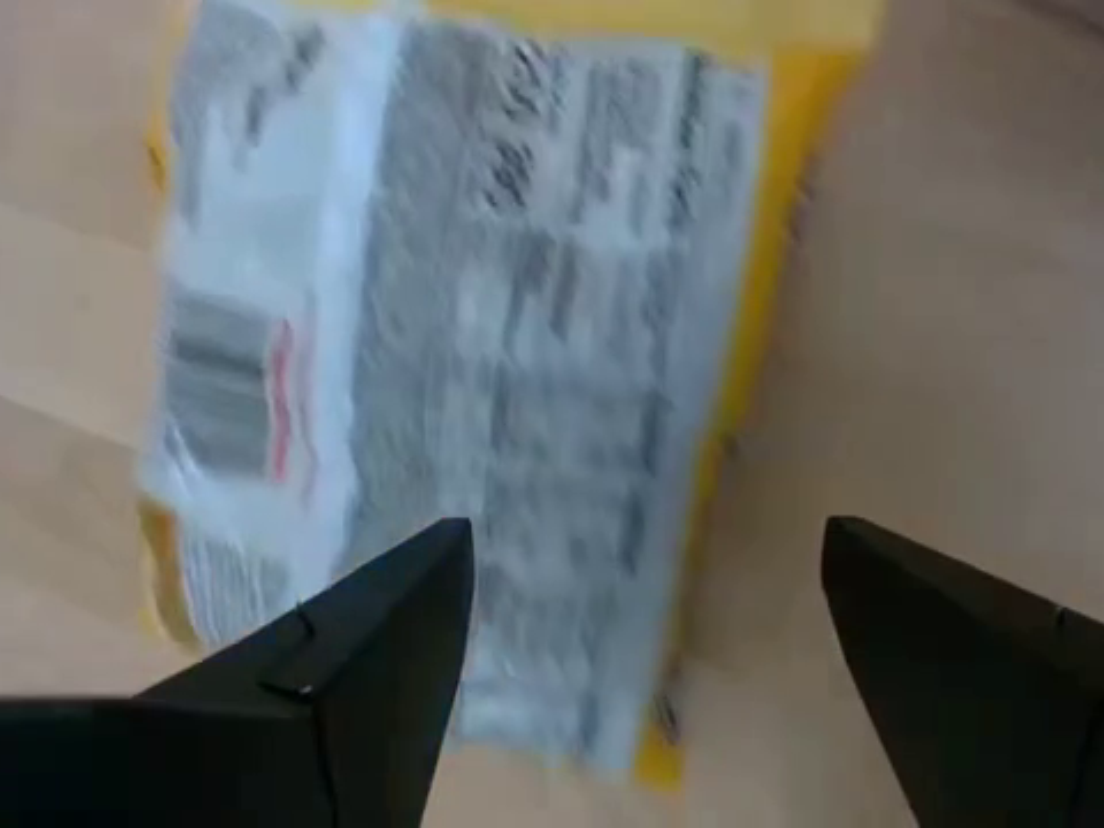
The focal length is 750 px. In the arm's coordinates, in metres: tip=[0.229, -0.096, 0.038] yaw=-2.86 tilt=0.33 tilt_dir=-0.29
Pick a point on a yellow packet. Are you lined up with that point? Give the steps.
Yellow packet: pixel (479, 346)
Spot straight below the gripper: (649, 537)
Gap right in the picture ~ -0.024 m
Gap up in the picture ~ 0.029 m
Picture right, in the arm's axes = (cos(yaw), sin(yaw)) = (cos(-2.86), sin(-2.86)) = (-0.961, -0.278)
Picture up, in the arm's axes = (-sin(yaw), cos(yaw)) = (0.278, -0.961)
Move = gap right * picture right + gap up * picture up = -0.024 * (-0.961, -0.278) + 0.029 * (0.278, -0.961) = (0.031, -0.021) m
New position = tip + move = (0.229, -0.096) + (0.031, -0.021) = (0.260, -0.117) m
Distance to move = sqrt(0.031**2 + (-0.021)**2) = 0.037 m
Lined up (within 0.02 m)? 0.037 >= 0.02, so no
